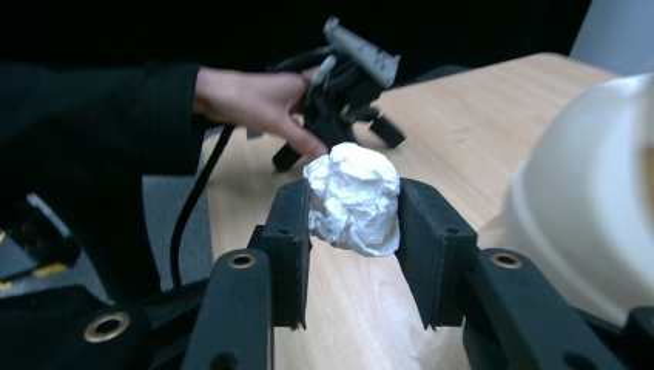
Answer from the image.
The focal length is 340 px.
Prompt: What's the distance to the crumpled white paper ball at pixel <353, 199> from the camera position (centimetres)?
Response: That's 9.4 cm.

Prompt: Along the viewing direction, how far away is the point at <383, 326> (centimetres)?
Response: Roughly 23.7 cm.

Prompt: How far off is the point at <360, 272> from the crumpled white paper ball at pixel <353, 199> (centimetres)?
Response: Close to 19.3 cm.

Prompt: From the camera, how far is the point at <324, 110> (centimetres)?
Response: Approximately 29.9 cm.

Prompt: how far the point at <313, 201> from the point at <324, 110>
Report lengths in centimetres.
Response: Approximately 21.4 cm.

Prompt: Is it the point at <19, 279> or the point at <360, 272> that's farther from the camera?
Response: That's the point at <19, 279>.

Prompt: Estimate depth: the point at <600, 156>. Report lengths in centimetres.
Response: 10.2 cm or so.

Prompt: Is the point at <57, 252> more than 200 cm from where the picture was taken? Answer yes or no.
Response: No.

